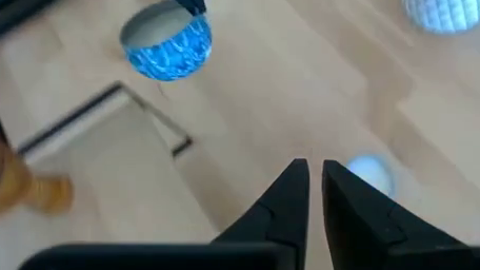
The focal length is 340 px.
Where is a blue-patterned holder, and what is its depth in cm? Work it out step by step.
Location: (166, 60)
Edge pixels: (129, 61), (207, 21)
Size in pixels = sqrt((207 - 129)^2 + (61 - 21)^2) = 88 px
Real size: about 6.1 cm
Distance from the camera = focal length * real size / size in pixels = 340 * 6.1 / 88 = 23.6 cm
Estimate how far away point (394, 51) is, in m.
0.489
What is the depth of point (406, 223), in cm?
6.6
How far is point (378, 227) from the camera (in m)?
0.065
